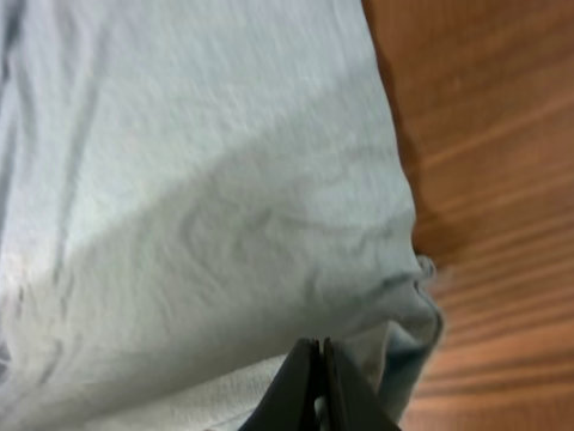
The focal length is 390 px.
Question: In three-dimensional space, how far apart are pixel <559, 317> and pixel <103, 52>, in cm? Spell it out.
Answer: Thirty-one centimetres

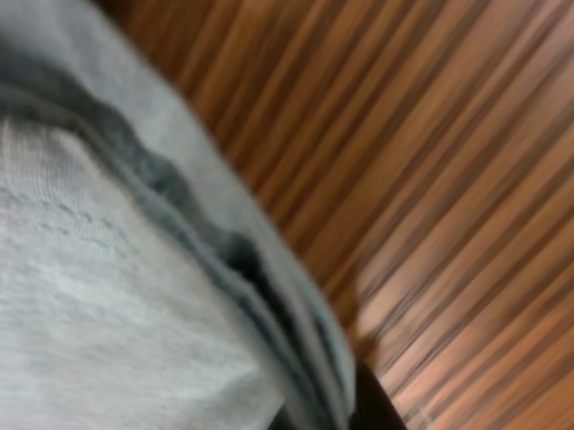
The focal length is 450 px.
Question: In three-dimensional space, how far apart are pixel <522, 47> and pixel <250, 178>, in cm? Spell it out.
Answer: Five centimetres

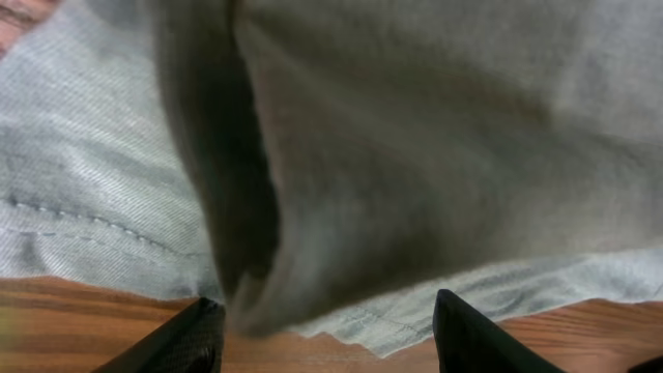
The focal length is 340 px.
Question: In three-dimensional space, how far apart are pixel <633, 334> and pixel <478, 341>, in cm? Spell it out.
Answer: Thirty-two centimetres

